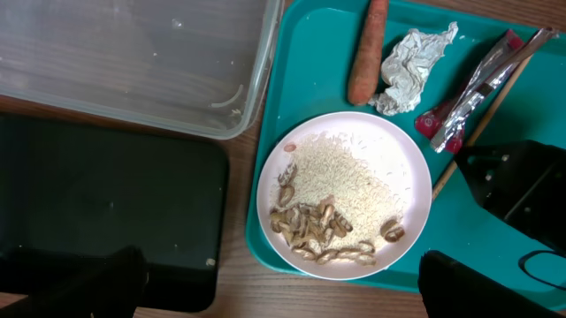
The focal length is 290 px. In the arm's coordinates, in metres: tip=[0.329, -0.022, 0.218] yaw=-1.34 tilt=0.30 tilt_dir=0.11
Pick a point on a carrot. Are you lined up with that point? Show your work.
Carrot: pixel (364, 75)
Going straight down, the gripper lands at: (275, 160)
Gap right in the picture ~ 0.085 m
Gap up in the picture ~ 0.086 m
Picture right, in the arm's axes = (cos(yaw), sin(yaw)) = (cos(-1.34), sin(-1.34)) = (0.229, -0.973)
Picture up, in the arm's axes = (-sin(yaw), cos(yaw)) = (0.973, 0.229)
Move = gap right * picture right + gap up * picture up = 0.085 * (0.229, -0.973) + 0.086 * (0.973, 0.229) = (0.103, -0.063) m
Goal = tip + move = (0.329, -0.022) + (0.103, -0.063) = (0.432, -0.085) m
Distance to move = sqrt(0.103**2 + (-0.063)**2) = 0.121 m
Lined up (within 0.02 m)? 0.121 >= 0.02, so no
